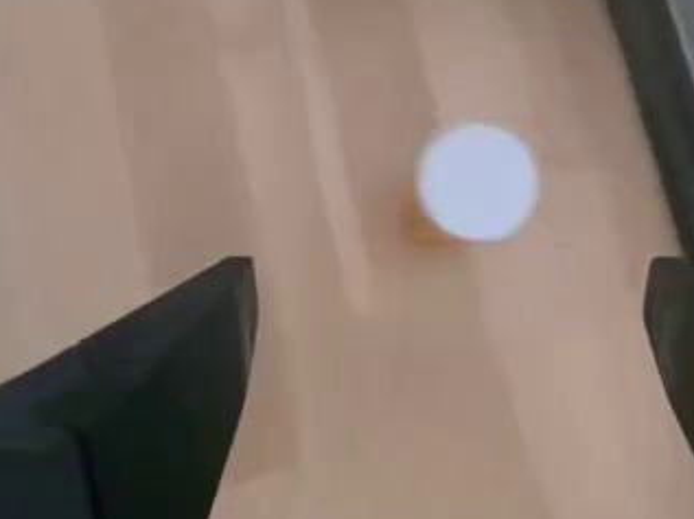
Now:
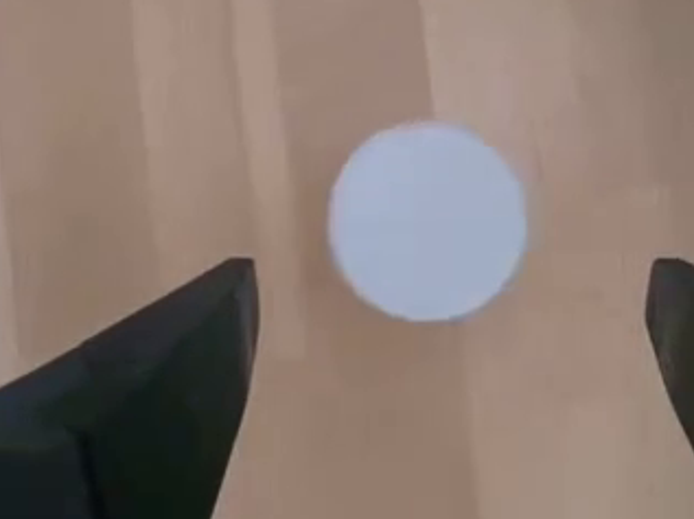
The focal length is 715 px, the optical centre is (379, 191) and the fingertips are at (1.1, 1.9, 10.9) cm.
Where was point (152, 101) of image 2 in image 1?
[246, 146]
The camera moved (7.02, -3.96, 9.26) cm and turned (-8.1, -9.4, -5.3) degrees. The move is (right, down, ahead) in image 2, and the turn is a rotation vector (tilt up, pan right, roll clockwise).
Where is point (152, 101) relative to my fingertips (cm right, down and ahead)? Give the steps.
In image 1: (246, 146)
Lens distortion: small
With the camera's turn undone = (246, 146) rotated by (8.1, 9.4, 5.3) degrees = (373, 38)
Parallax in x = 373 − 152 = 221 px
Pixels from centre = 373 − 379 = -6 px
Depth = (focal length × move right − pixels from centre × move ahead) ÷ parallax = (715 × 7.02 − (-6) × 9.26) ÷ 221 = (5019.3 − (-55.56)) ÷ 221 = 5074.86 ÷ 221 = 23.0 cm
Right of the camera = (x − centre x) × depth ÷ focal length = (152 − 379) × 23.0 ÷ 715 = -7.3 cm
Down from the camera = (y − centre y) × depth ÷ focal length = (101 − 191) × 23.0 ÷ 715 = -2.9 cm
Offset = (right, down, depth) − fingertips = (-7.3, -2.9, 23.0) − (1.1, 1.9, 10.9) = (-8.4, -4.8, 12.1) cm
Would the fingertips close on that exact spot? no
